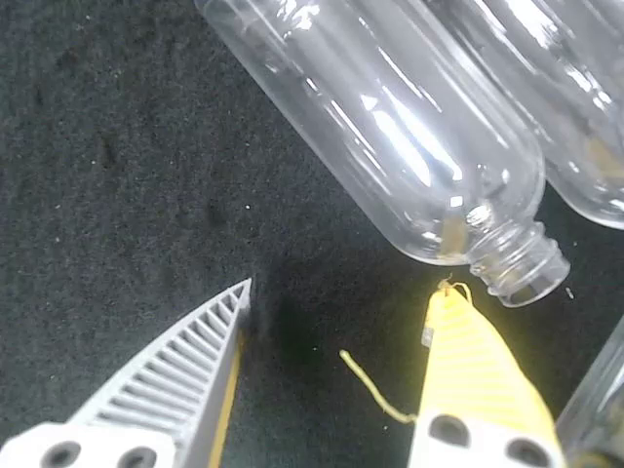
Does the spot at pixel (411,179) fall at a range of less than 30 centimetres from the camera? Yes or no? yes
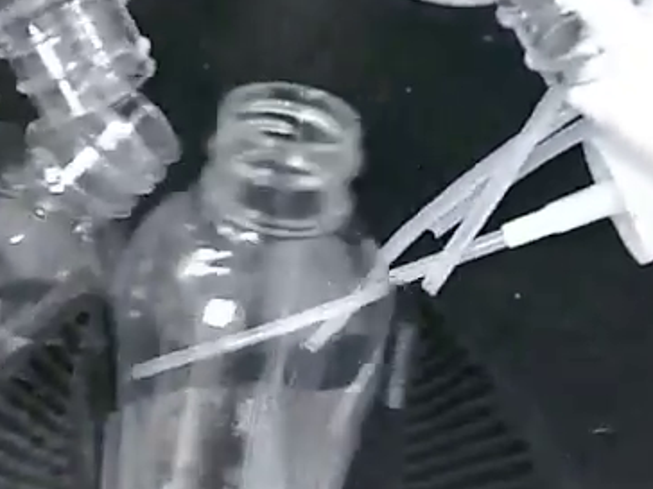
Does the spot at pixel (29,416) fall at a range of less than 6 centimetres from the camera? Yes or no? no
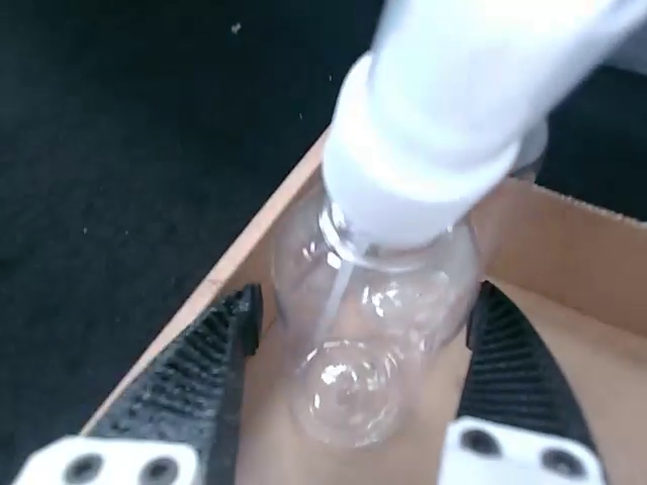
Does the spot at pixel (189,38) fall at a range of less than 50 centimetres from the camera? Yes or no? yes
